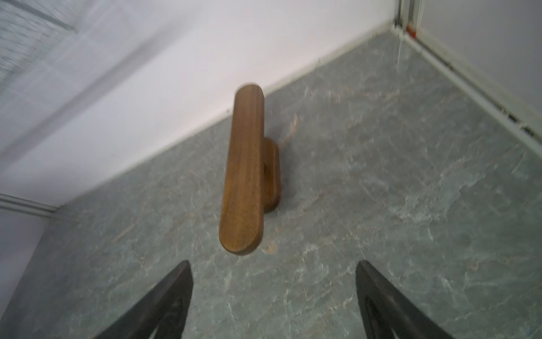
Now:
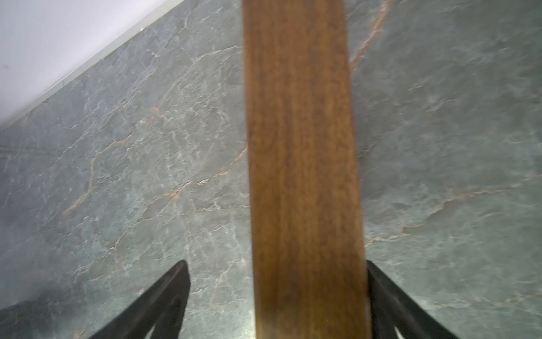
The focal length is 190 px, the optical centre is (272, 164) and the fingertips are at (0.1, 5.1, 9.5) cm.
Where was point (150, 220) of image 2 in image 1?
[173, 232]
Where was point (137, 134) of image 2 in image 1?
[177, 184]
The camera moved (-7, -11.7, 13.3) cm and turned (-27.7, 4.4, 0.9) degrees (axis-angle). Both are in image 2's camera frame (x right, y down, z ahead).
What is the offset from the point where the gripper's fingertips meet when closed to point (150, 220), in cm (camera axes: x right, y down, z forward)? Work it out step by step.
In image 1: (173, 232)
Lens distortion: small
With the camera's turn undone = (173, 232) rotated by (27.7, -4.4, -0.9) degrees = (160, 140)
Parallax in y = 140 - 220 = -80 px
Pixels from centre = 140 - 164 = -24 px
Depth = (focal length * move down - pixels from centre * move ahead) / parallax = (190 * (-11.7) - (-24) * 13.3) / (-80) = (-2223 - (-319.2)) / (-80) = -1903.8 / (-80) = 23.8 cm
Right of the camera ~ -15.4 cm
Down from the camera ~ 6.5 cm
Offset = (right, down, depth) - fingertips = (-15.4, 6.5, 23.8) - (0.1, 5.1, 9.5) = (-15.5, 1.4, 14.3) cm
Is that point where the fingertips would close? no
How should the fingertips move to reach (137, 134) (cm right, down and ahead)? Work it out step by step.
In image 1: (177, 184)
Lens distortion: small, but non-square pixels can throw off triangulation
Depth ~ 24.2 cm
Right of the camera ~ -17.2 cm
Down from the camera ~ -3.6 cm
Offset = (right, down, depth) - fingertips = (-17.2, -3.6, 24.2) - (0.1, 5.1, 9.5) = (-17.3, -8.7, 14.7) cm
Is that point where the fingertips would close? no
